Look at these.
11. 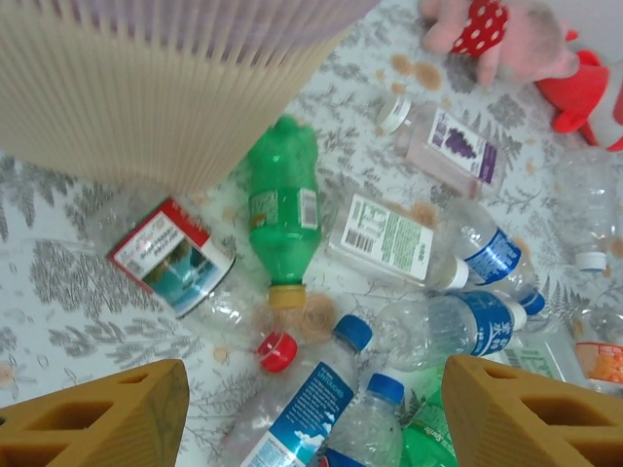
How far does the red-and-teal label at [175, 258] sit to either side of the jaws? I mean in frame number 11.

About 9 cm left.

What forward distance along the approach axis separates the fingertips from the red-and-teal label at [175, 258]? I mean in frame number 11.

Approximately 15 cm.

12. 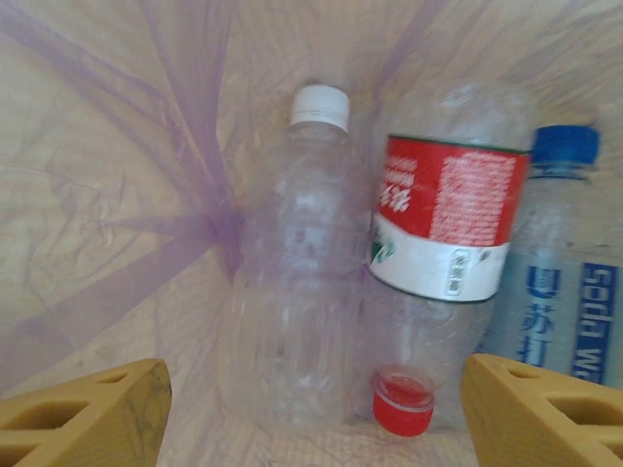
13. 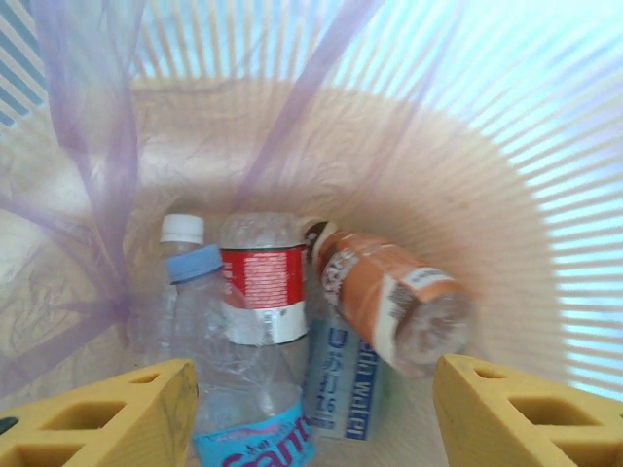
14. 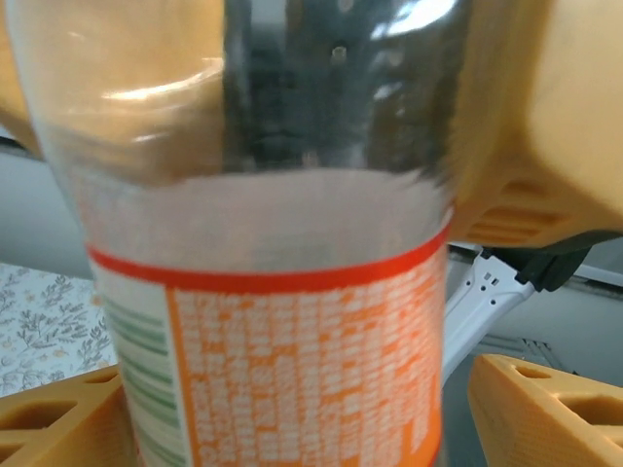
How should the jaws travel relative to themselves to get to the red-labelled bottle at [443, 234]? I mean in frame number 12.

The fingertips need to go 6 cm right, 0 cm up and 8 cm forward.

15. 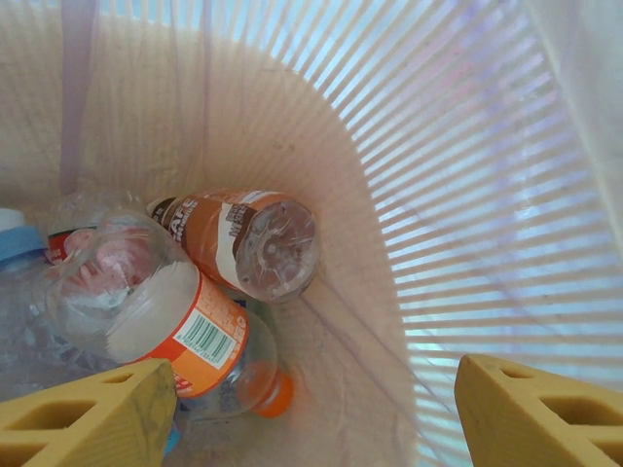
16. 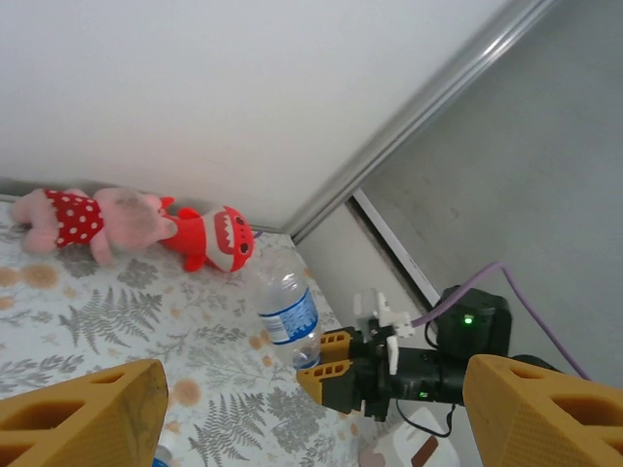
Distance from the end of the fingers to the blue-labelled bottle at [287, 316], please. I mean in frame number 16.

Around 29 cm to the blue-labelled bottle at [287, 316].

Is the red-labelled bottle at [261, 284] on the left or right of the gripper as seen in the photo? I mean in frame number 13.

Left for the red-labelled bottle at [261, 284].

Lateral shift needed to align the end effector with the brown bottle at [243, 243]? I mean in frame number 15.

For the brown bottle at [243, 243]: 3 cm left.

